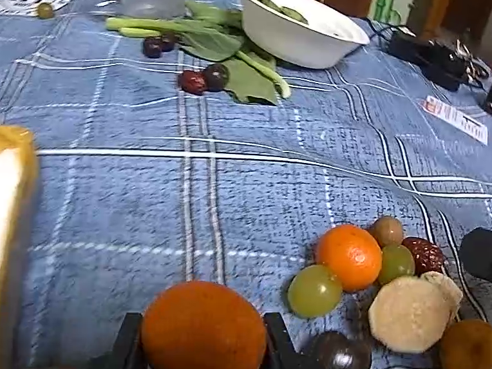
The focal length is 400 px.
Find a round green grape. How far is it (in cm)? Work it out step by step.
Location: (314, 293)
Edge pixels: (294, 312), (333, 273)
Span in pixels = √((333 - 294)² + (312 - 273)²) = 55 px
True span ≈ 2.5 cm
Depth = focal length · true span / span in pixels = 400 · 2.5 / 55 = 18.2 cm
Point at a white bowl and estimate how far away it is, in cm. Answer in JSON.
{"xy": [318, 44], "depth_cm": 34.0}
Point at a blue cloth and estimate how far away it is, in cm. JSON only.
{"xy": [164, 186], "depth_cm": 23.4}
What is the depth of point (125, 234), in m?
0.205
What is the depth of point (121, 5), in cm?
40.8
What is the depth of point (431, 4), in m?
0.968
